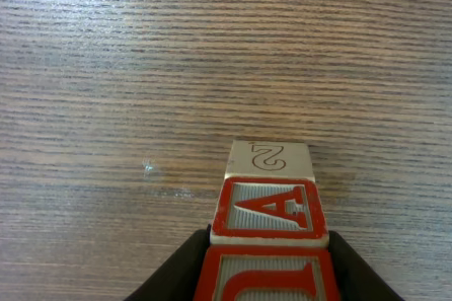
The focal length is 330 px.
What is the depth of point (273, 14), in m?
0.119
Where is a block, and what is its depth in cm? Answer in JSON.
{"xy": [254, 278], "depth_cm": 7.3}
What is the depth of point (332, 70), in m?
0.126
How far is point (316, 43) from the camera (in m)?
0.123
